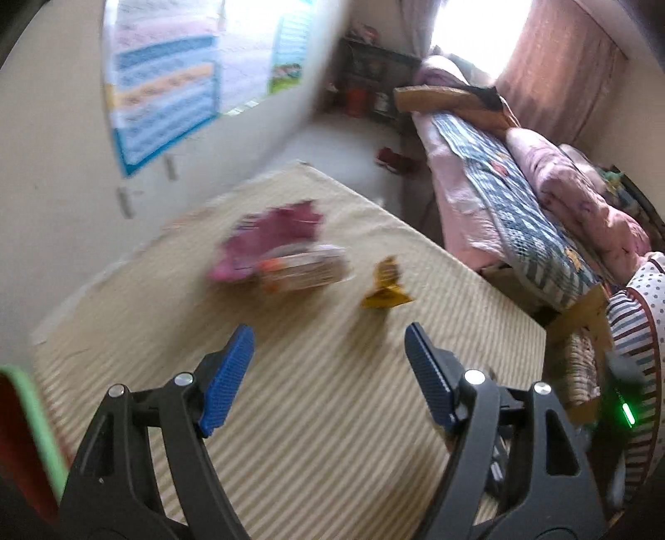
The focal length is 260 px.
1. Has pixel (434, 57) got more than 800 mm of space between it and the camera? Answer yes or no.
yes
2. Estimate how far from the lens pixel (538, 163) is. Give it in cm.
around 62.4 cm
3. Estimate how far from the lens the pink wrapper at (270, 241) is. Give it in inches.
around 9.9 in
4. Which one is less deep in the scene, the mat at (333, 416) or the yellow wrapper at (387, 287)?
the mat
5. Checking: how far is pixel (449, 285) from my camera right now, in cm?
around 32.0 cm
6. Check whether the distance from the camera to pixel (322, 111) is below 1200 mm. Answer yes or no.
no
